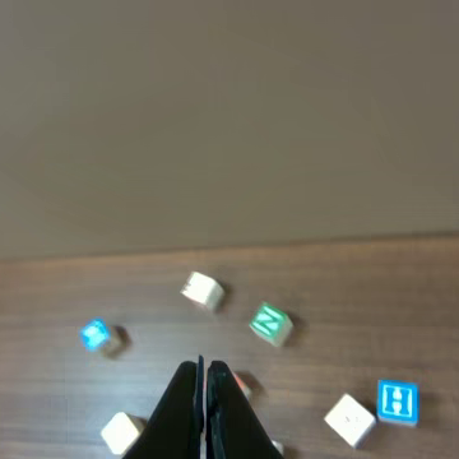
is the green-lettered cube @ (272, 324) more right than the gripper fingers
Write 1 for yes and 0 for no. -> 1
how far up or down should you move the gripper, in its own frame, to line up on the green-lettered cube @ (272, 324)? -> 19 cm down
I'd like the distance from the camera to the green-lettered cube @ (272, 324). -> roughly 42 cm
